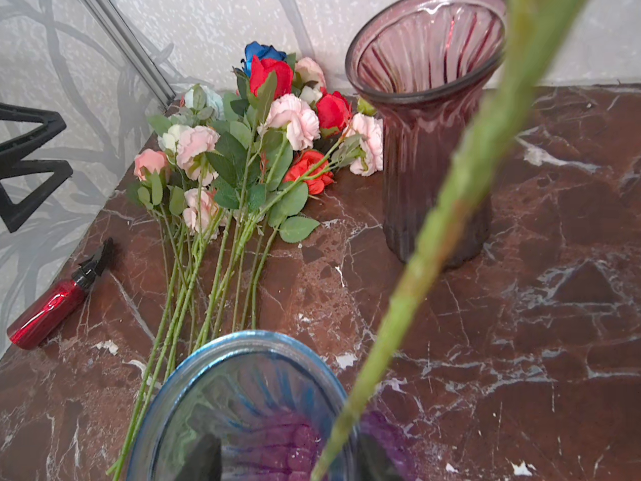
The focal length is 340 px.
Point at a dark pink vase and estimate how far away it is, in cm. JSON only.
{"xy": [425, 54], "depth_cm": 24.5}
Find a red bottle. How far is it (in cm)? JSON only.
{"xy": [64, 296], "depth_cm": 53.1}
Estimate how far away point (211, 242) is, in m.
0.509
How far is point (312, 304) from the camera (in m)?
0.396
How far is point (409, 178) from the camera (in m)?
0.267
